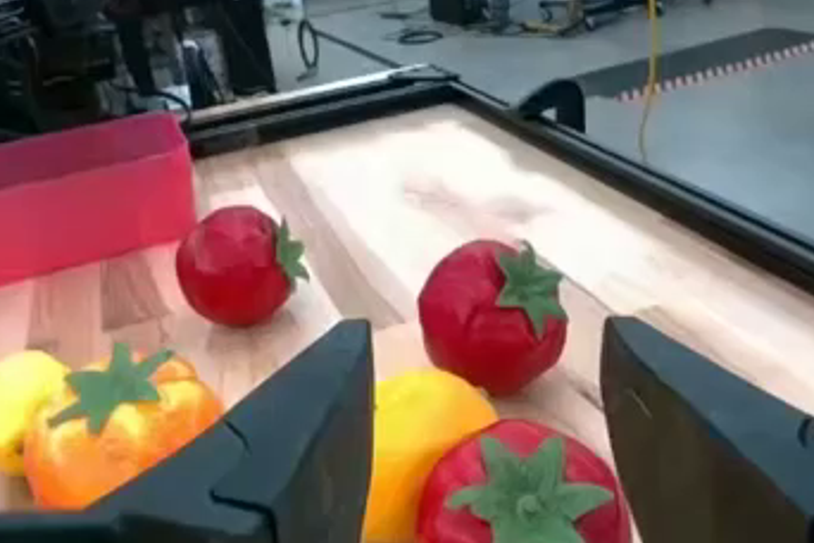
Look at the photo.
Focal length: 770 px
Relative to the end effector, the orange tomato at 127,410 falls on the left.
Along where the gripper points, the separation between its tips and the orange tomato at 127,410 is 0.143 meters.
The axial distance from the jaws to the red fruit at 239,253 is 0.284 meters.
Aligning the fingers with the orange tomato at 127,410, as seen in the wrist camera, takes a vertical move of 0.106 meters down.
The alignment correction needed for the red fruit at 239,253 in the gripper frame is 0.104 meters left and 0.102 meters down.
